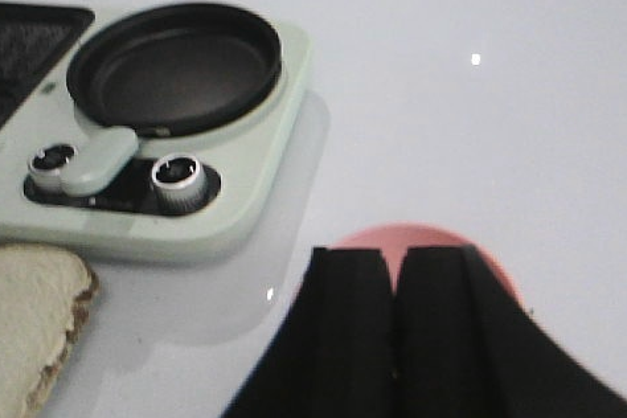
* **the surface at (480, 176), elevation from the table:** 0.0 inches
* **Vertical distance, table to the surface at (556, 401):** 12.6 inches
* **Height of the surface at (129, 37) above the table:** 2.7 inches
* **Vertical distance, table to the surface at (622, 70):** 0.0 inches
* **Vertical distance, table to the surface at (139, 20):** 3.1 inches
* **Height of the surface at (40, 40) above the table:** 2.3 inches
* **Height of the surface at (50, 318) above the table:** 1.7 inches
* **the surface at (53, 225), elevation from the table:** 2.3 inches
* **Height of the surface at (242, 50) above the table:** 2.2 inches
